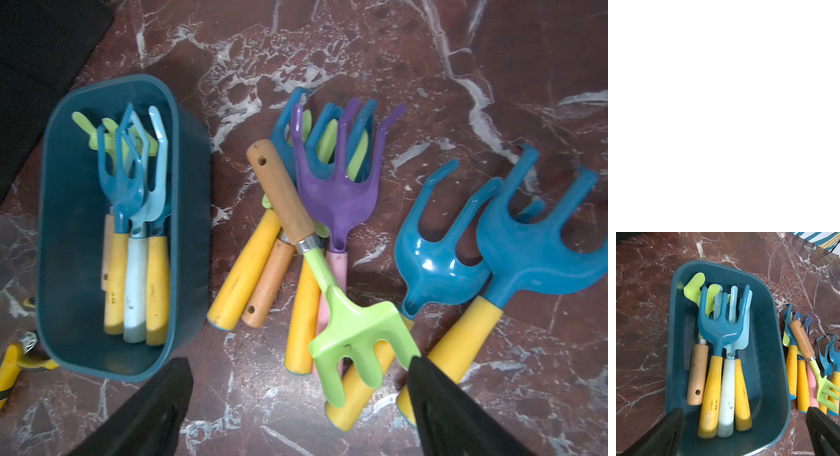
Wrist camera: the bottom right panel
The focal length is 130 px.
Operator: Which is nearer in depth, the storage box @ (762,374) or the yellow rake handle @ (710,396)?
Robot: the yellow rake handle
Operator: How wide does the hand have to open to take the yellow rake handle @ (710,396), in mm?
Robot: 22 mm
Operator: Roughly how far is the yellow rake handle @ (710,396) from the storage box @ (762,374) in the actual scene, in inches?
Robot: 4.3 in
